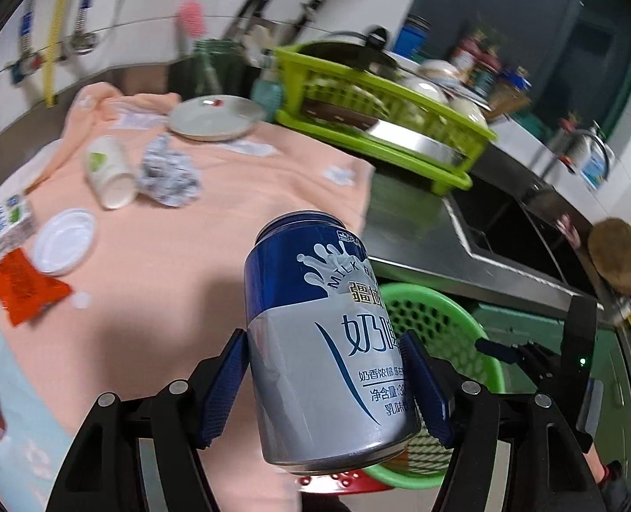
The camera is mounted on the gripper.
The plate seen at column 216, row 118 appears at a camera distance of 0.455 meters.
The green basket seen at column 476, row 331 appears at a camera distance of 0.336 meters.
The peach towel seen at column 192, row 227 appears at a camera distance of 0.274 meters.
